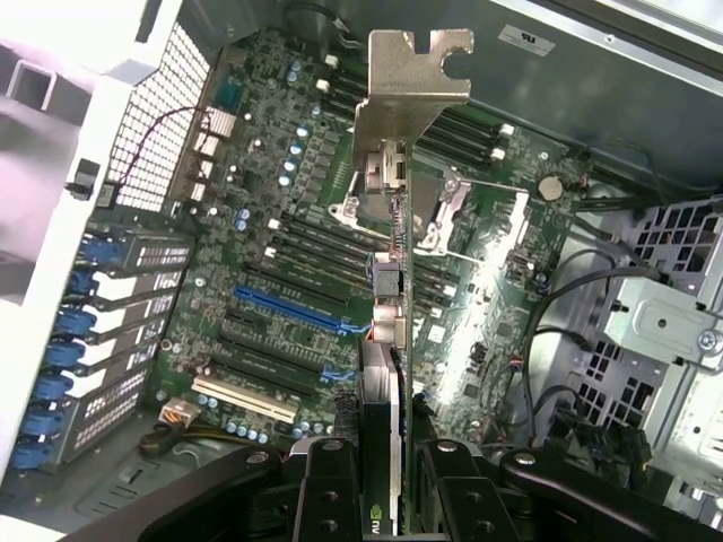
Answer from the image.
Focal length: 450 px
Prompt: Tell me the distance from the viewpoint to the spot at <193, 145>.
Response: 32.6 cm.

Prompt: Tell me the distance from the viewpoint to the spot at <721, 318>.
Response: 29.5 cm.

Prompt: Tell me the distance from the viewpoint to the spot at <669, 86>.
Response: 23.5 cm.

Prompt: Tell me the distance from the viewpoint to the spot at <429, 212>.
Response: 36.0 cm.

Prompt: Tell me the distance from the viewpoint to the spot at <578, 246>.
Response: 37.6 cm.

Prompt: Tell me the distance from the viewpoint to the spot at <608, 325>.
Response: 29.2 cm.

